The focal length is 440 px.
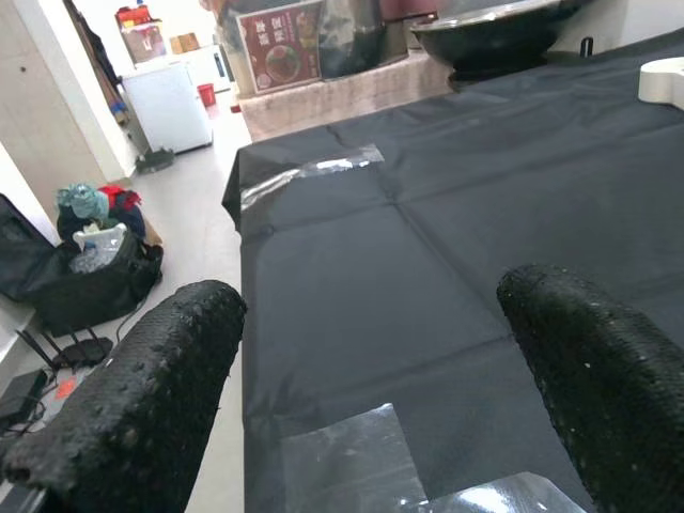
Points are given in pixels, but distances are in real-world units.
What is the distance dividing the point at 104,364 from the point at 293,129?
1098mm

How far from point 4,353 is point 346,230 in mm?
1498

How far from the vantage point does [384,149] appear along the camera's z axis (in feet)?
1.65

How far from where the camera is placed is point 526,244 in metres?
0.28

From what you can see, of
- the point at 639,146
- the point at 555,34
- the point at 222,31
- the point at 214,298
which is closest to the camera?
the point at 214,298

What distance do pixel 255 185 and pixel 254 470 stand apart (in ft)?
1.16

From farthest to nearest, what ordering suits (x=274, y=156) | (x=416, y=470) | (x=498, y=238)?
(x=274, y=156) > (x=498, y=238) > (x=416, y=470)

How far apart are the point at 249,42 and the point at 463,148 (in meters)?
0.79

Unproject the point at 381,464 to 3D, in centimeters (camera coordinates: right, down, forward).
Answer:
(1.5, 8.4, 17.6)

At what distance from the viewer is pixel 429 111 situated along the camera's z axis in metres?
0.60

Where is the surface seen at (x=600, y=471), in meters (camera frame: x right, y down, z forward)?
(0.041, 0.034, 0.069)

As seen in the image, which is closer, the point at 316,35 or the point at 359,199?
the point at 359,199

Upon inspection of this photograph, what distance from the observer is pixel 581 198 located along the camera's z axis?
317 millimetres

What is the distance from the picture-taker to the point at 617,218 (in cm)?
28.5

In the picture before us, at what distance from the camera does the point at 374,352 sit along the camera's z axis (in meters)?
0.23

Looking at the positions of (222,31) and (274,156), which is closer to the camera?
(274,156)

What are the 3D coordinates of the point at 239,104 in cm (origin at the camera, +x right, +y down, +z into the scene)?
(-25.9, -37.8, 105.8)

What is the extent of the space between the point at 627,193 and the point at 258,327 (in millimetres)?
274

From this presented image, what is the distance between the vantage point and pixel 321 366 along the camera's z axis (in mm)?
231

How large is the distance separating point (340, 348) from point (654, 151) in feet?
1.03

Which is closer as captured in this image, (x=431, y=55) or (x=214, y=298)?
(x=214, y=298)

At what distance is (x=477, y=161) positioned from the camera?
41.2cm

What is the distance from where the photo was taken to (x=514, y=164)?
0.39 m
